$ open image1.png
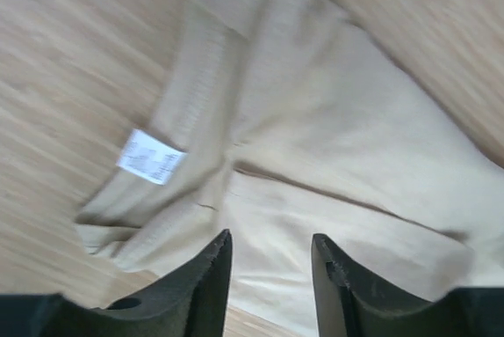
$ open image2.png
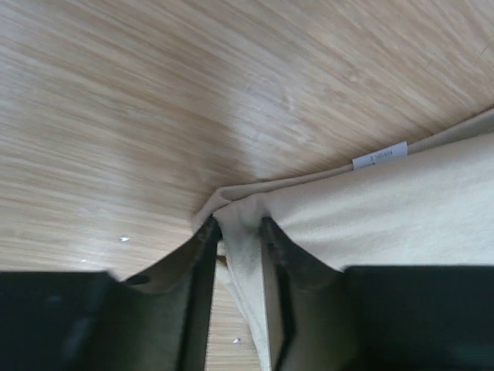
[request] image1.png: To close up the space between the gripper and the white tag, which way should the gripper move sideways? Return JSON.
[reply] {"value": "left"}
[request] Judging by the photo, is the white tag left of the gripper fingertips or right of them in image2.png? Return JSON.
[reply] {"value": "right"}
